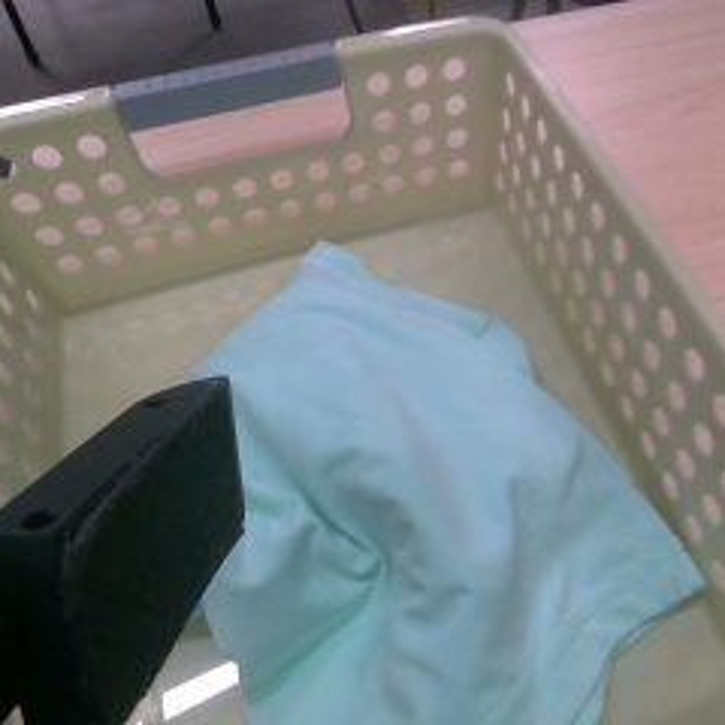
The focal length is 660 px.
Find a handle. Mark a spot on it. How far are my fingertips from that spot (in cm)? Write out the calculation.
Where the fingertips would meet: pixel (522, 400), depth ≈ 11.2 cm
Handle: pixel (228, 86), depth ≈ 22.8 cm
Forward = object depth − fingertip depth = 22.8 − 11.2 = 11.6 cm
Right of the fingertips ≈ -9.2 cm
Down from the fingertips ≈ -10.3 cm
Distance = √(forward² + right² + down²) = √(11.6² + (-9.2)² + (-10.3)²) = 18.0 cm
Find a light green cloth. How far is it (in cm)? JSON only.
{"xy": [427, 469], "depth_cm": 18.8}
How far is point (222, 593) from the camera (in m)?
0.180
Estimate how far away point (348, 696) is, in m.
0.181
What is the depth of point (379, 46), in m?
0.238
